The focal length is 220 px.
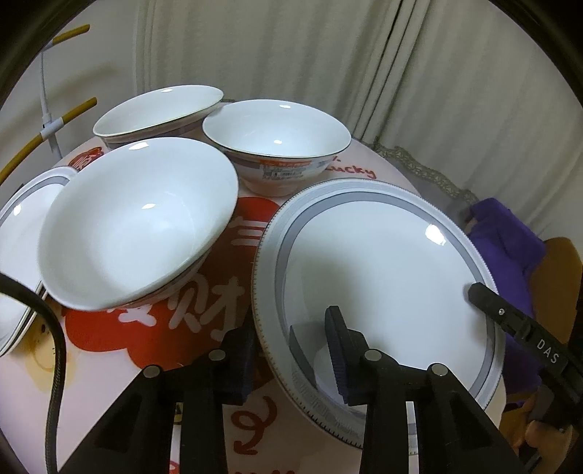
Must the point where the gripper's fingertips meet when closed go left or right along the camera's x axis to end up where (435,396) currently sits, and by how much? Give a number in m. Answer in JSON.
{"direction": "right", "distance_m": 0.045}

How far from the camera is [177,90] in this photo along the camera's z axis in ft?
0.736

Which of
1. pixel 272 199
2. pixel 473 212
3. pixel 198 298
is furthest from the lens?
pixel 473 212

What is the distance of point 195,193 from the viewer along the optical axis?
15.7 cm

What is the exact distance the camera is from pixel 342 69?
2.136 feet

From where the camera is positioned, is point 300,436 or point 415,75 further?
point 415,75

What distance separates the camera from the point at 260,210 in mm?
187

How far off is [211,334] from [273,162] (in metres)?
0.121

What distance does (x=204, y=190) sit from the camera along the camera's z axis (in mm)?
153

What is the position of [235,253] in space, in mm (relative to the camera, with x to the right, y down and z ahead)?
(-34, 4, 158)

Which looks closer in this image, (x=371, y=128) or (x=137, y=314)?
(x=137, y=314)

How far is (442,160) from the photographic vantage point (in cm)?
80.9

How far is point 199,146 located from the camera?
0.150 m

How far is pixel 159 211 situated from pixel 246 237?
0.073 m

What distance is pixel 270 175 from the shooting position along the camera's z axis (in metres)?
0.172

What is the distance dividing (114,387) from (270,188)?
18.8 cm

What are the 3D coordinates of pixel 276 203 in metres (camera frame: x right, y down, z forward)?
(-0.008, -0.039, 0.197)

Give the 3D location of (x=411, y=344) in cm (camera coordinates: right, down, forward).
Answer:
(8.9, 6.7, 13.3)

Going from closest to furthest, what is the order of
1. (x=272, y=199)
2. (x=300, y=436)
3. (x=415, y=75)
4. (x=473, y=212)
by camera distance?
(x=300, y=436) → (x=272, y=199) → (x=415, y=75) → (x=473, y=212)

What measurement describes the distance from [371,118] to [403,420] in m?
0.985

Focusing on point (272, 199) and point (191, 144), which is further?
point (272, 199)

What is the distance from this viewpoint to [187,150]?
5.96 inches

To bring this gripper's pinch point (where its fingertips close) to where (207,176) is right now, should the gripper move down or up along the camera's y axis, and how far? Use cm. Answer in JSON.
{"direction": "up", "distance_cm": 8.5}

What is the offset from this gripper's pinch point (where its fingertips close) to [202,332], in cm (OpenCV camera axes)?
(-4.9, 1.5, -0.8)

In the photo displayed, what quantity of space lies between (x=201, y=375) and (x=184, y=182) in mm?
141

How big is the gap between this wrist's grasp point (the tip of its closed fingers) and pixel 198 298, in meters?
0.054

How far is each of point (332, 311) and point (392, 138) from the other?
98.2 cm
